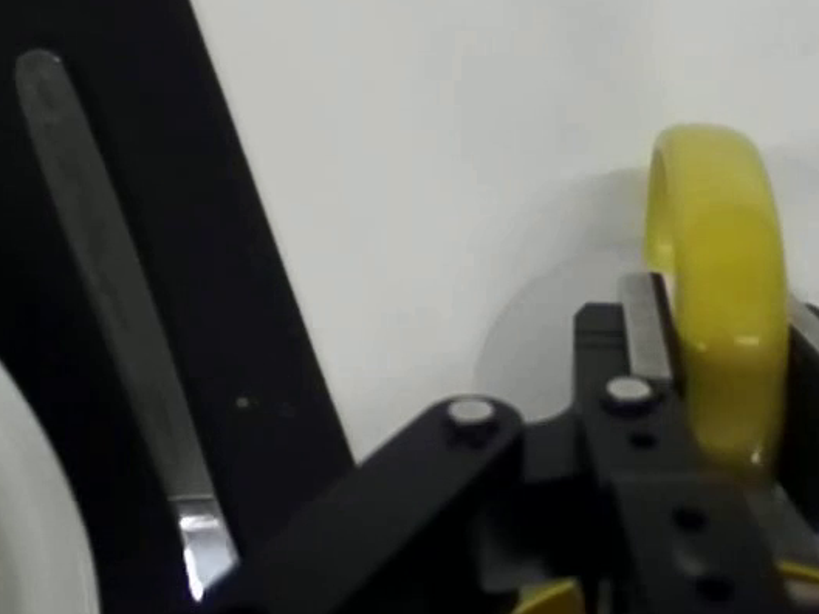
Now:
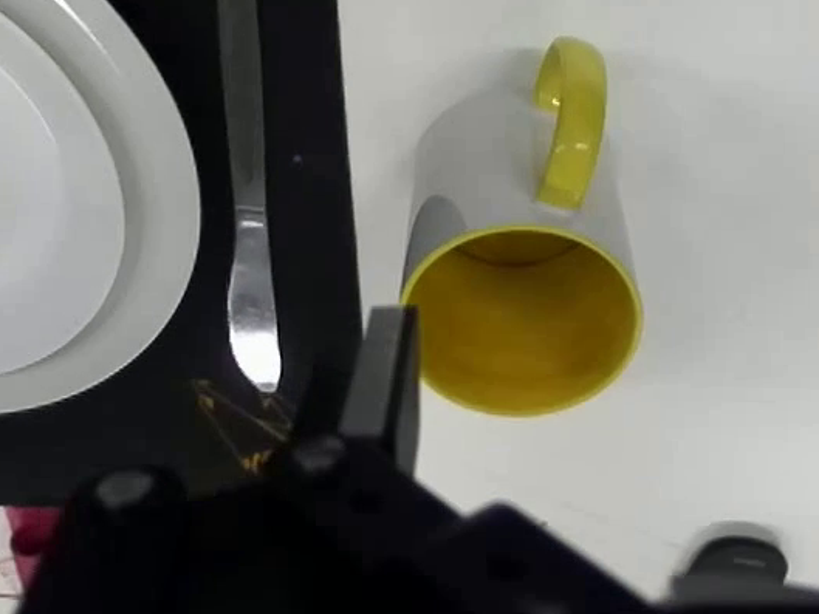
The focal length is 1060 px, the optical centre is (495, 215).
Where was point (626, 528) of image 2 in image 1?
out of view
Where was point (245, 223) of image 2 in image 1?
[189, 523]
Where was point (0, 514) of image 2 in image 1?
out of view
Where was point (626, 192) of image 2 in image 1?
out of view
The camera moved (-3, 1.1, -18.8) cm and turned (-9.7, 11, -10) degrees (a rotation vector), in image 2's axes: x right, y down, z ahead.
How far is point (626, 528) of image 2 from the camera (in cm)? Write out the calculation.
Match in image 1: out of view, so can't triangulate
Depth by eye ≈ 55.3 cm
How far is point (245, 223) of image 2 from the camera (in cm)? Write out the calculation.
Match in image 1: (189, 523)
Lens distortion: small
With the camera's turn undone = (189, 523) rotated by (9.7, -11, 10) degrees = (-70, 275)
Shift in x = -70 - 245 = -315 px
Pixels from centre = -70 - 495 = -565 px
Depth = (focal length × move right - pixels from centre × move ahead) / shift = (1060 × (-3) - (-565) × (-18.8)) / (-315) = (-3180 - 10622) / (-315) = -13802 / (-315) = 43.8 cm
